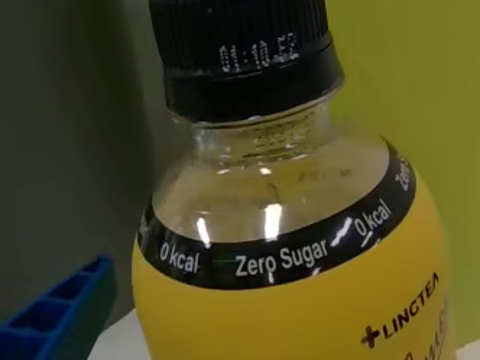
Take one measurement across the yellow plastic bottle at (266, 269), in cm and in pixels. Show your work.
True size ~ 5.6 cm
Edges: (133, 283), (444, 252)
Size in pixels = sqrt((444 - 133)**2 + (283 - 252)**2) = 313 px
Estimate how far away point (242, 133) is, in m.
0.091
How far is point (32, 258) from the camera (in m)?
0.297
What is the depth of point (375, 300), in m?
0.089
